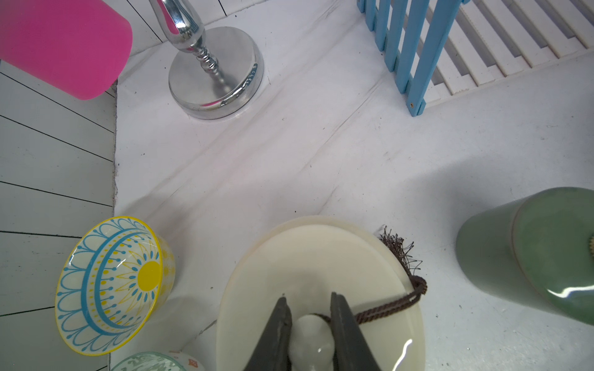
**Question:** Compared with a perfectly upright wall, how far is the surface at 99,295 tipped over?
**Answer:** approximately 26°

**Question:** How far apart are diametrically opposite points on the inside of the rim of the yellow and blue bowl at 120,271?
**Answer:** approximately 113 mm

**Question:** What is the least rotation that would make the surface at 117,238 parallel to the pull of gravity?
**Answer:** approximately 26°

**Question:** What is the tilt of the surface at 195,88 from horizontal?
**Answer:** approximately 2°

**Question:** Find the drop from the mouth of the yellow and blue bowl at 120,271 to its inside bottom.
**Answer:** approximately 47 mm

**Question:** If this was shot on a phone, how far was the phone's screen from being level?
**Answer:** approximately 20°

